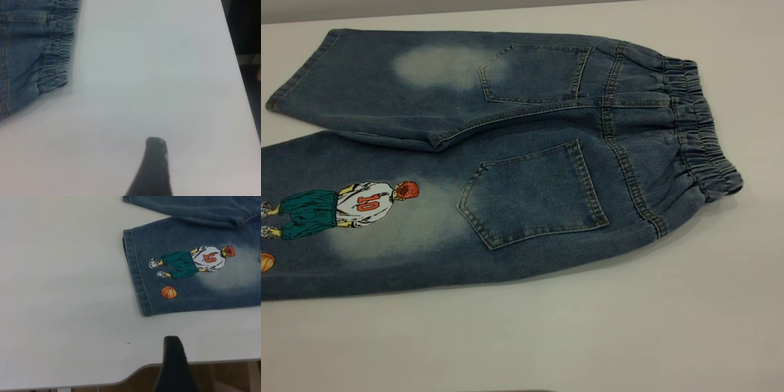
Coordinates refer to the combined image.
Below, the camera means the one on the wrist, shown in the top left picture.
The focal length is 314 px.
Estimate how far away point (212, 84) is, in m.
0.448
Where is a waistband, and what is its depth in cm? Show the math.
Location: (59, 35)
Edges: (48, 36), (72, 40)
Span in the image = √((72 − 48)² + (40 − 36)²) = 24 px
Physical span ≈ 3.9 cm
Depth = focal length × physical span / span in the image = 314 × 3.9 / 24 = 51.0 cm
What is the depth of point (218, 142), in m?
0.403
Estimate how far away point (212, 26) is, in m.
0.503
